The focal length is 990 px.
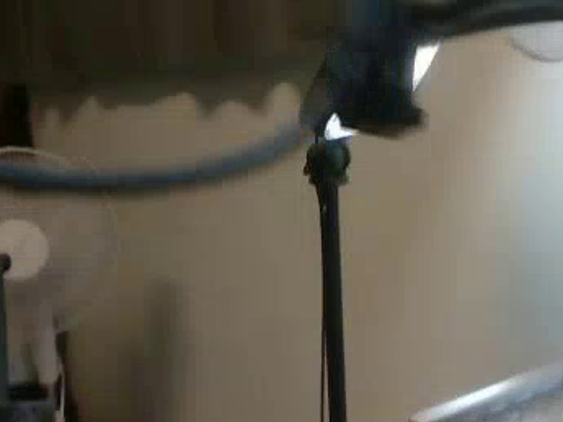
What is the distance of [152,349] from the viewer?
8.186 feet

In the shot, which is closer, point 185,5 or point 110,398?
point 185,5

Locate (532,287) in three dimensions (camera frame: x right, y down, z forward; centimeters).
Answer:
(37.1, 11.3, 145.9)

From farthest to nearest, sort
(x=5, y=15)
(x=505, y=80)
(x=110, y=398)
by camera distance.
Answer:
(x=110, y=398)
(x=5, y=15)
(x=505, y=80)

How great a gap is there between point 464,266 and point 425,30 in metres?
1.323

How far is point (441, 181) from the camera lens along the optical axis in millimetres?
1584

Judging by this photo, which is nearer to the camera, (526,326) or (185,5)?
(526,326)

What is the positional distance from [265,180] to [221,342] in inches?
17.13

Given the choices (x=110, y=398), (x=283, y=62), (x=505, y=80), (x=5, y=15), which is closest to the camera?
(x=505, y=80)

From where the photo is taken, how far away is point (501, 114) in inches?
57.81

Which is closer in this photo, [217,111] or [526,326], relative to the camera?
[526,326]

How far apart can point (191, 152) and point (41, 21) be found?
0.516 m

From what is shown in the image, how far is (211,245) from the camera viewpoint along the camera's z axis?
7.267ft

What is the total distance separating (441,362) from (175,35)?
36.34 inches

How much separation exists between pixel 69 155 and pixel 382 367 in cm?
129.0

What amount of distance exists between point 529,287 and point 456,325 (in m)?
0.170

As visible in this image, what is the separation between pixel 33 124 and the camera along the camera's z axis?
2.833m

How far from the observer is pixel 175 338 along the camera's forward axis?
240.0 cm

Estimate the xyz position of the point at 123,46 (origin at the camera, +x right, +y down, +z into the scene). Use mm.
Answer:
(-347, -362, 2213)

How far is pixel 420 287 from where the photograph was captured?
1649 millimetres

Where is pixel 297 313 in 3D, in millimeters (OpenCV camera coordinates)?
(33, 208, 2008)

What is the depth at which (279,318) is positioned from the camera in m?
2.061

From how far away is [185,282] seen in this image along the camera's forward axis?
7.626 feet
